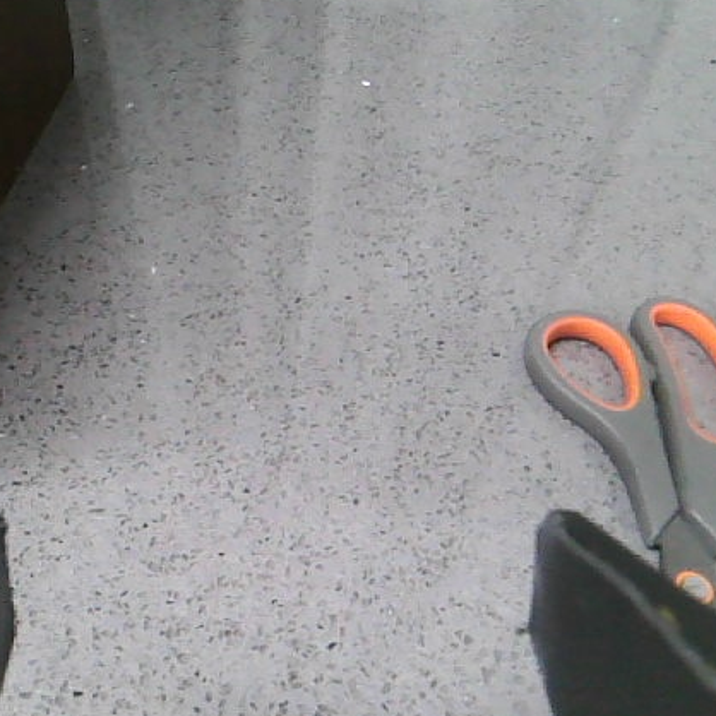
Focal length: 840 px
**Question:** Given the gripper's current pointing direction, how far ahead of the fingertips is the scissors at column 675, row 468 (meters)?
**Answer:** About 0.141 m.

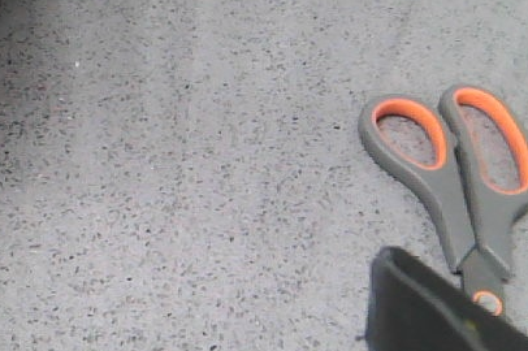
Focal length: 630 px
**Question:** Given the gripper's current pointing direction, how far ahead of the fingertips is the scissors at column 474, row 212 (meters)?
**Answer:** About 0.142 m.

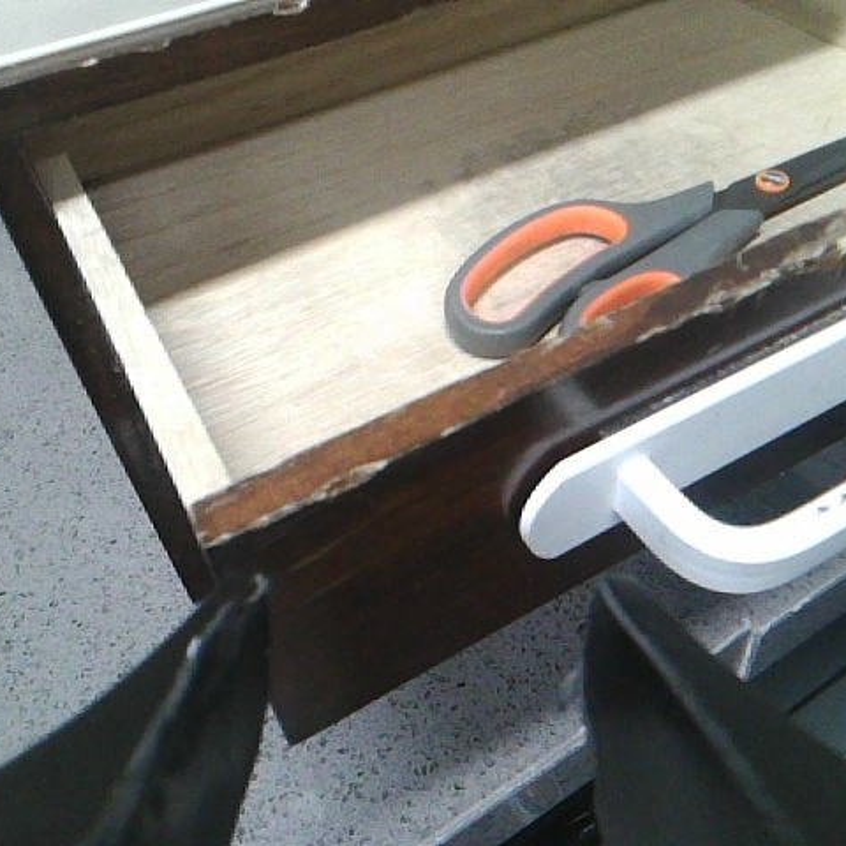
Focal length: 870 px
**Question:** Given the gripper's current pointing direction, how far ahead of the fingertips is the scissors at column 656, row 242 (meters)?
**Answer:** About 0.174 m.

